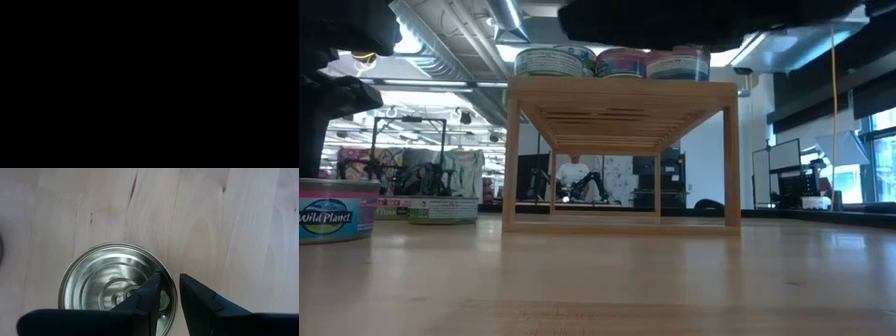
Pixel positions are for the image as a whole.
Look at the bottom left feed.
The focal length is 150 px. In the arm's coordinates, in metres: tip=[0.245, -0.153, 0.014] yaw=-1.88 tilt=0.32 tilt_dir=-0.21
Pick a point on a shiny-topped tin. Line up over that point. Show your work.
Shiny-topped tin: at (116, 287)
Spot straight below the gripper: (164, 279)
Error right in the image ≈ -0.034 m
Error up in the image ≈ -0.005 m
Image right, in the arm's axes = (cos(yaw), sin(yaw)) = (cos(-1.88), sin(-1.88)) = (-0.304, -0.953)
Image up, in the arm's axes = (-sin(yaw), cos(yaw)) = (0.953, -0.304)
Move = error right × image right + error up × image up = -0.034 × (-0.304, -0.953) + (-0.005) × (0.953, -0.304) = (0.006, 0.034) m
Target = tip + move = (0.245, -0.153) + (0.006, 0.034) = (0.251, -0.119) m
Length of the move = √(0.006² + 0.034²) = 0.035 m
Lined up already (within 0.02 m)? 0.035 ≥ 0.02, so no
